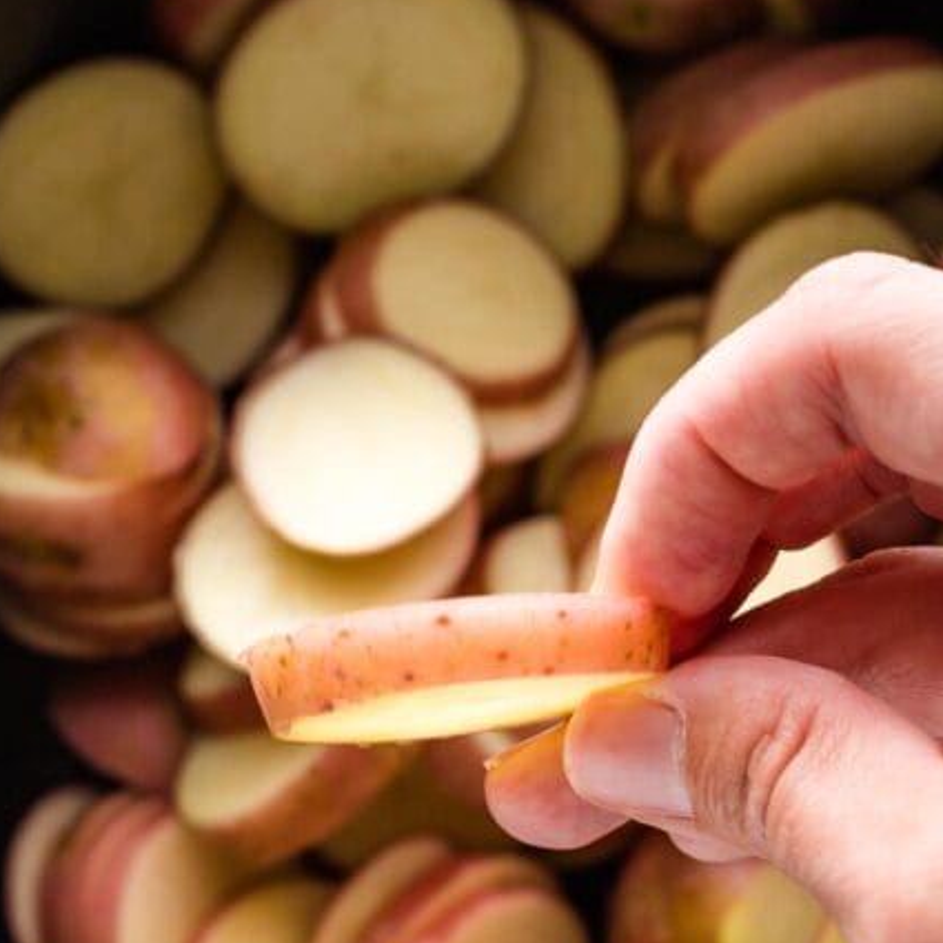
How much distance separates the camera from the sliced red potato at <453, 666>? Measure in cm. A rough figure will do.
The estimated depth of the sliced red potato at <453, 666> from the camera is 40 centimetres.
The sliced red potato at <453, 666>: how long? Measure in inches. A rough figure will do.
The overall length of the sliced red potato at <453, 666> works out to 2 inches.
